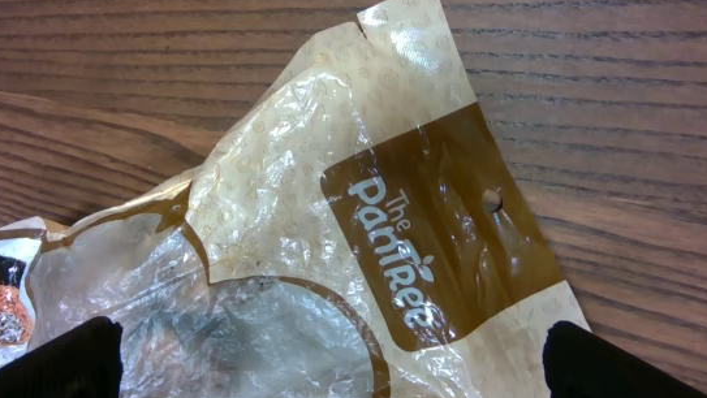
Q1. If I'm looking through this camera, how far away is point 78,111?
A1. 0.179 metres

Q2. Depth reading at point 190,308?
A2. 0.147 metres

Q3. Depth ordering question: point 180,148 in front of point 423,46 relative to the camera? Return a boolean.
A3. false

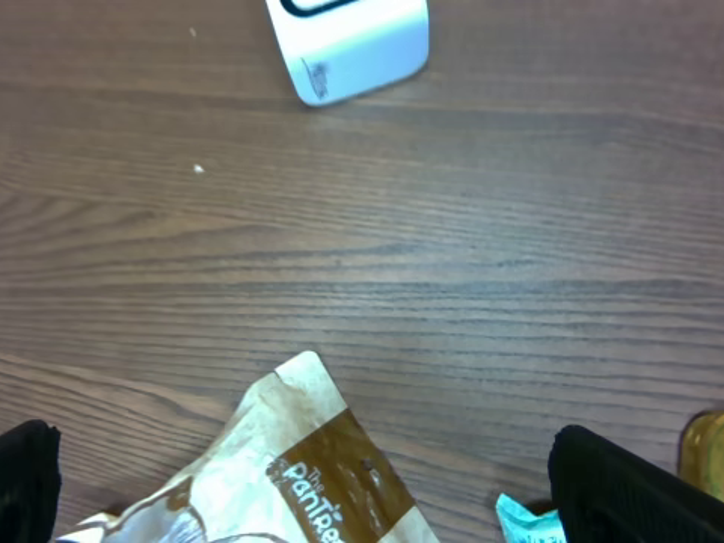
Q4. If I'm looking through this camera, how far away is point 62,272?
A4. 0.339 metres

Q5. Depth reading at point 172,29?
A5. 0.360 metres

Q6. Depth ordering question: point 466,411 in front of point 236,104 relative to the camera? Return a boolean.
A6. true

